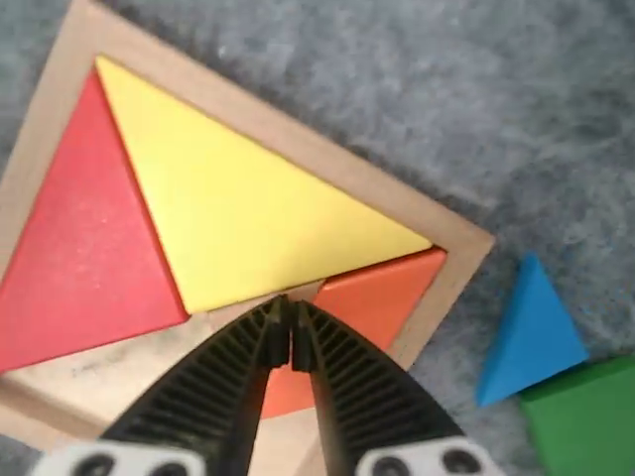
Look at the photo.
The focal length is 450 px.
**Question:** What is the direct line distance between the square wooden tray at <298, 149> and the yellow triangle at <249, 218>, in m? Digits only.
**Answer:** 0.022

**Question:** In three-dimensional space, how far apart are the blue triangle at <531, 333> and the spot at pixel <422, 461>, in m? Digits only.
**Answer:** 0.070

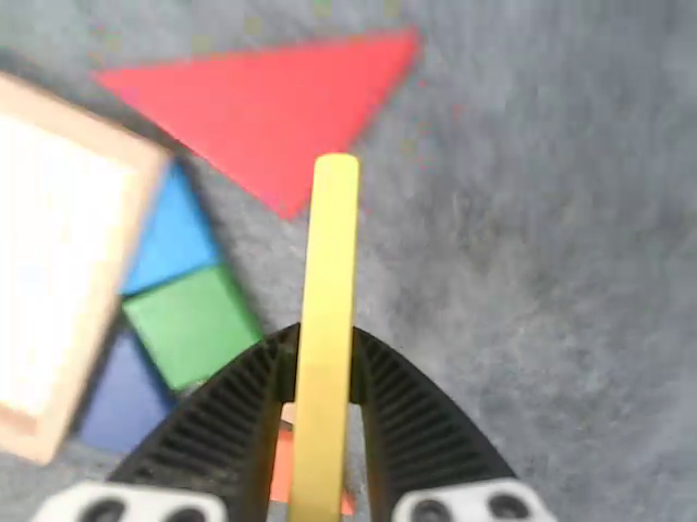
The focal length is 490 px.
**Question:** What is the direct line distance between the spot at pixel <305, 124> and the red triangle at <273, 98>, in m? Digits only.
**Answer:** 0.012

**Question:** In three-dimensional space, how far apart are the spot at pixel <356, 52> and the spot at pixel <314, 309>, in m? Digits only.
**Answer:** 0.082

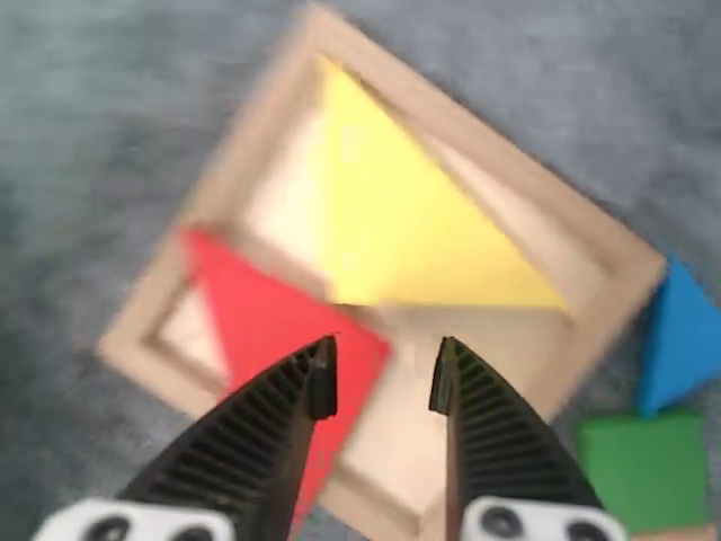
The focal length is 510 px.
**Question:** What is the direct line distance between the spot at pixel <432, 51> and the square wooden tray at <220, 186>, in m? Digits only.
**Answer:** 0.073

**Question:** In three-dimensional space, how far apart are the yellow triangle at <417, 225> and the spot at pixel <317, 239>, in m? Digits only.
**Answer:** 0.030

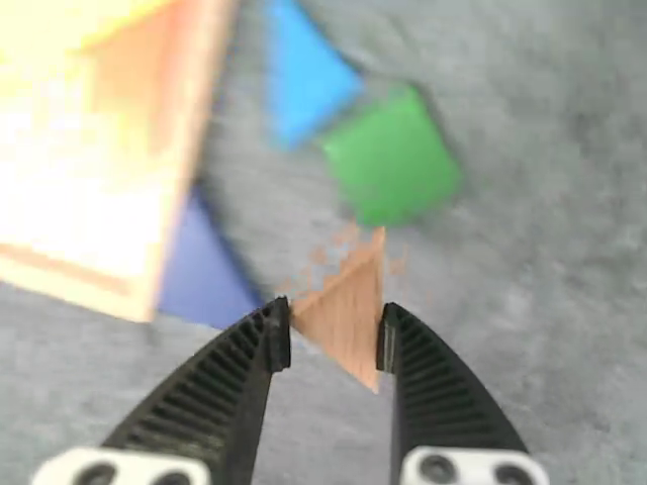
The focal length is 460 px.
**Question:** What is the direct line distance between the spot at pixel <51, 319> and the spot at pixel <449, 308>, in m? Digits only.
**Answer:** 0.155

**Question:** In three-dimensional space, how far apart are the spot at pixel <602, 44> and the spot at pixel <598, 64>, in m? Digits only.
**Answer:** 0.006

